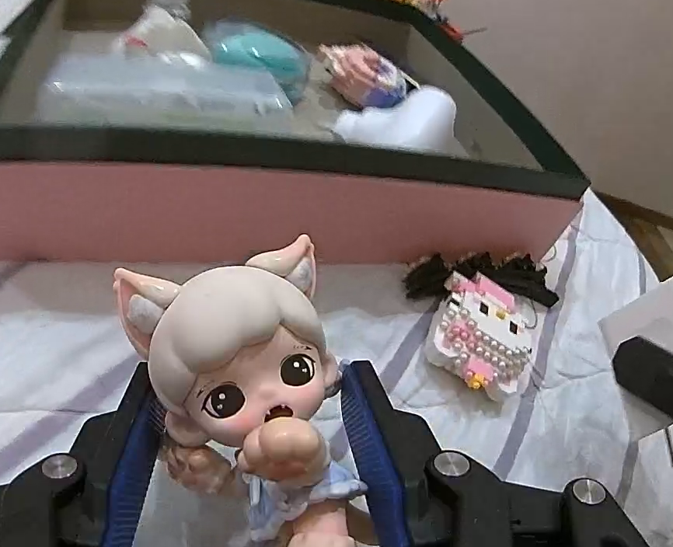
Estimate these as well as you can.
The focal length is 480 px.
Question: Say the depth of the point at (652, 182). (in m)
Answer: The z-distance from the camera to the point at (652, 182) is 2.091m.

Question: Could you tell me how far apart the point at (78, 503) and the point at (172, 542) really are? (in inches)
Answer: The 3D distance between the point at (78, 503) and the point at (172, 542) comes to 2.4in.

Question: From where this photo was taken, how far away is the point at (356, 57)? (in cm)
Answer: The point at (356, 57) sits 29.1cm from the camera.

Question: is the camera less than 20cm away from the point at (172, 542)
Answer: yes

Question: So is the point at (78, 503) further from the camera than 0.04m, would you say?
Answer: yes

